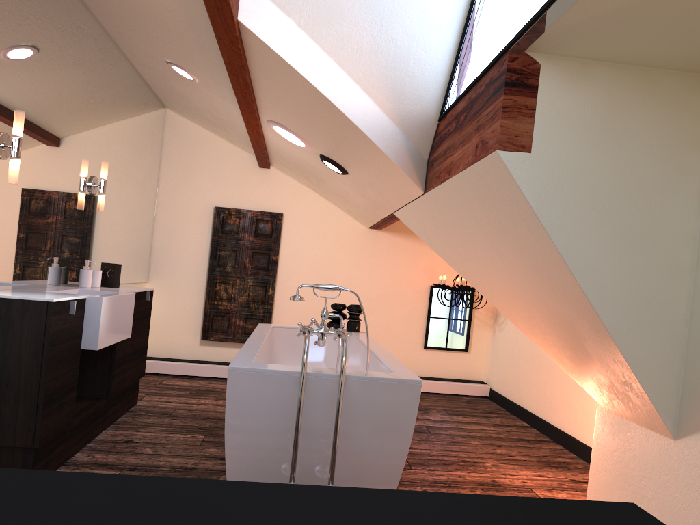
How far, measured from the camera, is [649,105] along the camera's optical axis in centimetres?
222

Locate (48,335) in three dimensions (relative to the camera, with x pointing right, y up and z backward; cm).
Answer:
(-129, -21, -260)

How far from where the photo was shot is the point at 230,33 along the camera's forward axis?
8.50ft

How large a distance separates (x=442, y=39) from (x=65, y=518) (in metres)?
2.76

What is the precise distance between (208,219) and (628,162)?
431cm

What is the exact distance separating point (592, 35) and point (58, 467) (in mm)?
2970

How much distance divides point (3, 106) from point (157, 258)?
3.09 metres

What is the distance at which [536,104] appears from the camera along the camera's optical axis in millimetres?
2184

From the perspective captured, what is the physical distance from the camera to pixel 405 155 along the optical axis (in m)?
3.25

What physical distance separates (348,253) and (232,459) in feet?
11.7

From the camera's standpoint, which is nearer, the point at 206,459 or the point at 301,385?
the point at 301,385

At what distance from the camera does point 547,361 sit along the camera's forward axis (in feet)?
15.4

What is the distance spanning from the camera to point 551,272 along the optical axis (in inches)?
93.2

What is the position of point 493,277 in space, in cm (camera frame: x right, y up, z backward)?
(74, 5, -310)

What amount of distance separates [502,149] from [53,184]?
8.17 ft

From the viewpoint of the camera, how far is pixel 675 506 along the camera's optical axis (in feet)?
7.32

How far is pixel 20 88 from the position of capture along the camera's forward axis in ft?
9.46

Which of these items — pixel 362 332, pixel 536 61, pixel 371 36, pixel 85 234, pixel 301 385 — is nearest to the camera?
pixel 536 61

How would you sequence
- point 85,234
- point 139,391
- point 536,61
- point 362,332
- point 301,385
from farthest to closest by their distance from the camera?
point 139,391, point 362,332, point 85,234, point 301,385, point 536,61

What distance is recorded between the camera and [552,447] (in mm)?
4223

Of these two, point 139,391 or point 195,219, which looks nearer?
point 139,391

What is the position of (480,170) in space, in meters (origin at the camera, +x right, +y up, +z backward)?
(0.52, 0.46, -2.42)
